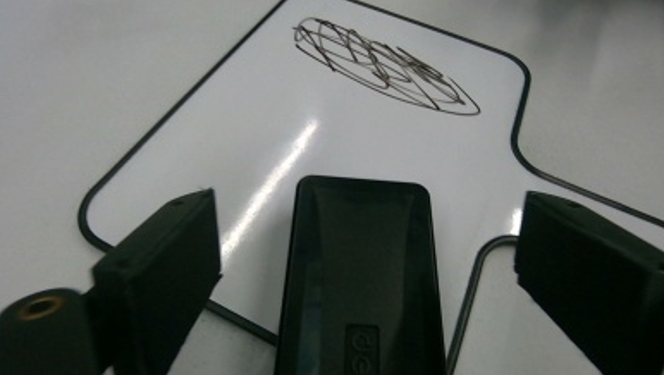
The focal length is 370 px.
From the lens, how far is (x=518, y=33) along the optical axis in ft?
0.813

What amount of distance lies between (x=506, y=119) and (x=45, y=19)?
278mm

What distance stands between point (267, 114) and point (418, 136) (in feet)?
0.258

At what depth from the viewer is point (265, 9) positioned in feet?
0.802

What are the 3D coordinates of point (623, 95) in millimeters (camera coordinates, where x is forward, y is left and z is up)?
(221, -176, 56)

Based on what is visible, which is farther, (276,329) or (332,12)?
(332,12)

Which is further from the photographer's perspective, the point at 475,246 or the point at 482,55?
the point at 482,55

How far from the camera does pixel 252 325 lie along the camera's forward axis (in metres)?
0.139

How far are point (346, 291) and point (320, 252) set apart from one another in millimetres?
15

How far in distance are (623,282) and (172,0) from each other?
0.275m

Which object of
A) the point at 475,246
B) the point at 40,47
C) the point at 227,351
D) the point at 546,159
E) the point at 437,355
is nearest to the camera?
the point at 437,355

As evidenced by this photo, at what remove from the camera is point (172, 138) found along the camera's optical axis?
0.182 m

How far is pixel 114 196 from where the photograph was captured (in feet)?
0.538

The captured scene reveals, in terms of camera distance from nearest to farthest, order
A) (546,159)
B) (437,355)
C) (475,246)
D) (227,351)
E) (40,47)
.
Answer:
(437,355) < (227,351) < (475,246) < (546,159) < (40,47)

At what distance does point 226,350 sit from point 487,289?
10.5cm

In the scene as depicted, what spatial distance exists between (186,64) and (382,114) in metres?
0.116

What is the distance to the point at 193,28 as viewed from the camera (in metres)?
0.231

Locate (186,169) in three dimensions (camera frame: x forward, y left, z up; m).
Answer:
(0.173, 0.067, 0.008)

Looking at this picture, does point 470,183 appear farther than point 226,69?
No

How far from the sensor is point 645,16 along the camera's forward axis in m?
0.266

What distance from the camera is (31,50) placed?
0.697 feet

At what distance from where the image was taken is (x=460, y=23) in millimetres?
250

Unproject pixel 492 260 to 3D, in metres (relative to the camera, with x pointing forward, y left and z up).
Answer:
(0.159, -0.069, -0.031)
